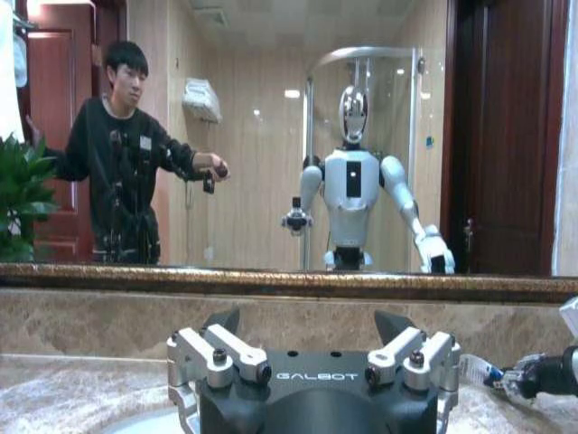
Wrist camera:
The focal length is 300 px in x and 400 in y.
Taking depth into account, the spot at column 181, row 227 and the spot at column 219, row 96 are 118 cm apart.
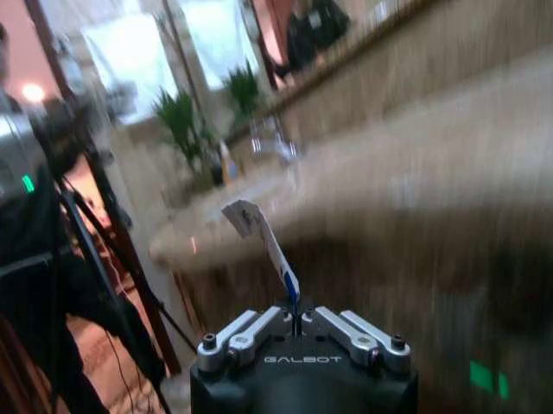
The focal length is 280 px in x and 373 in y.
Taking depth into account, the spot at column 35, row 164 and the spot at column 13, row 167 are 3 cm apart.
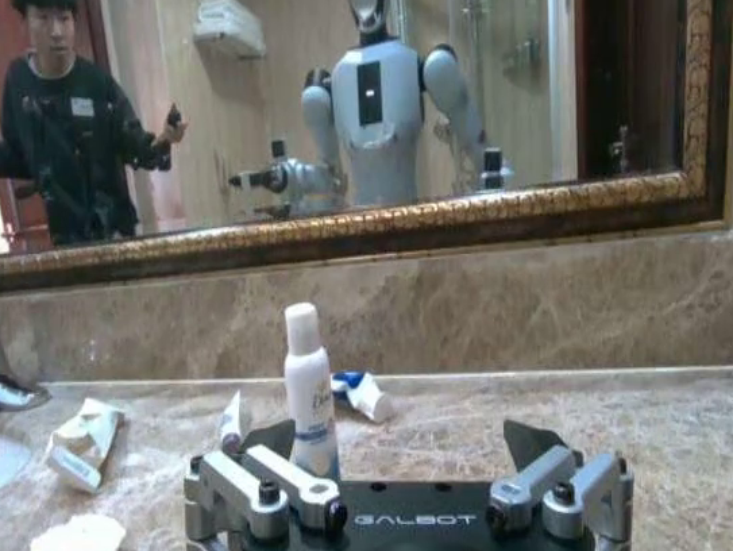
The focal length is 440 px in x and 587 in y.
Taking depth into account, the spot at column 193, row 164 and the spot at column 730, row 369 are 227 cm apart.
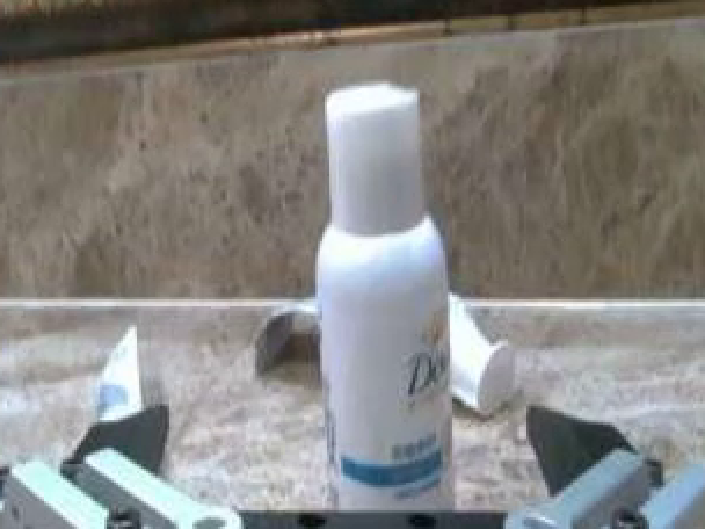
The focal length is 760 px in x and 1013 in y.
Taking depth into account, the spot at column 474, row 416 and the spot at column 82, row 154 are 30 cm apart.
